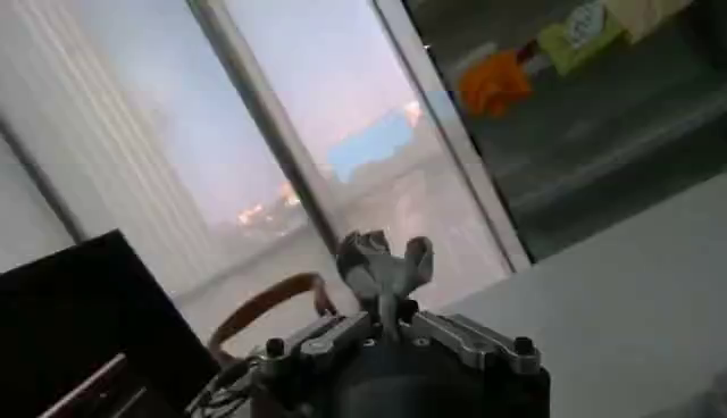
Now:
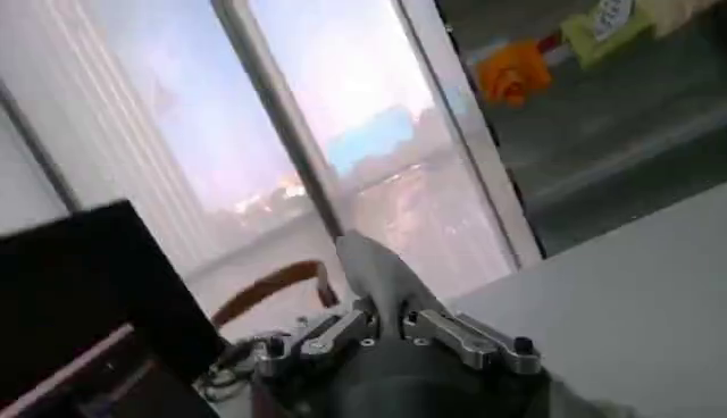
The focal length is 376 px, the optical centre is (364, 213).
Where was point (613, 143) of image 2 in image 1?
[597, 146]
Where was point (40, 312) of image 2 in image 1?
[38, 344]
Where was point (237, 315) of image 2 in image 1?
[237, 330]
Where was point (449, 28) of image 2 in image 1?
[426, 45]
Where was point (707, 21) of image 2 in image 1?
[684, 22]
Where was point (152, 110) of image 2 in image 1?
[149, 130]
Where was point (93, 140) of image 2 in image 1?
[93, 161]
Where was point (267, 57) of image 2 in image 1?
[258, 74]
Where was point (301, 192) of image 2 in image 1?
[297, 204]
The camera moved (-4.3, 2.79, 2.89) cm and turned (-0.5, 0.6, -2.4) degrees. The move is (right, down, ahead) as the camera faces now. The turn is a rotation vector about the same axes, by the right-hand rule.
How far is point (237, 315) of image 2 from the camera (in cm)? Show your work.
In image 1: (237, 330)
Lens distortion: small
Without the rotation = (237, 330) rotated by (0.5, -0.6, 2.4) degrees = (228, 321)
Shift in x = 228 − 237 = -9 px, too small to triangulate
Estimated depth ≈ 167.2 cm
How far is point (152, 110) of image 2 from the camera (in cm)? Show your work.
In image 1: (149, 130)
Lens distortion: small
Without the rotation = (149, 130) rotated by (0.5, -0.6, 2.4) degrees = (147, 117)
Shift in y = 117 − 110 = 7 px, too small to triangulate
Estimated depth ≈ 184.0 cm
